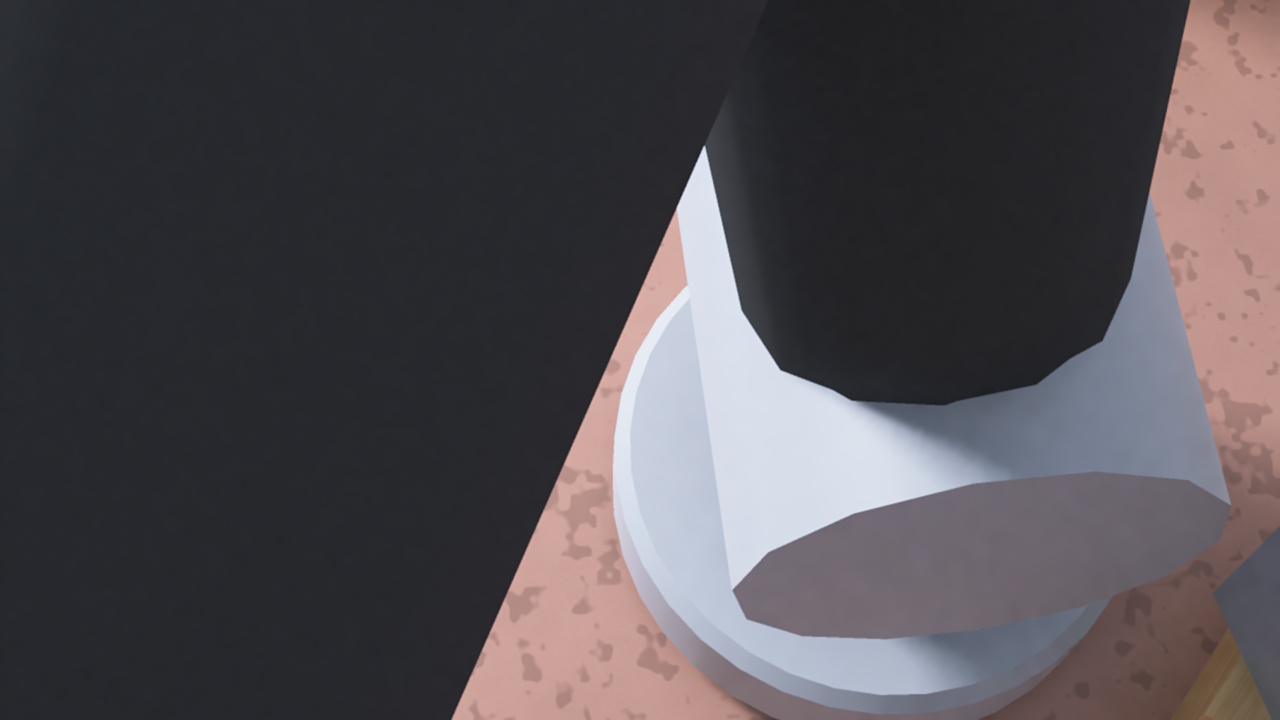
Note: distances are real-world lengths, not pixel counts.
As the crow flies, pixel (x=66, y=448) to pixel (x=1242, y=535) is forty-five centimetres.
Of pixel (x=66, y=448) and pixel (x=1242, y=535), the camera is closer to pixel (x=66, y=448).
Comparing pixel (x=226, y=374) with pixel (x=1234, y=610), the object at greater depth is pixel (x=1234, y=610).
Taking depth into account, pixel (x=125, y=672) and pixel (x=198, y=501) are two centimetres apart.
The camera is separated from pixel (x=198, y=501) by sixteen centimetres.
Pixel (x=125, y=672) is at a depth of sixteen centimetres.
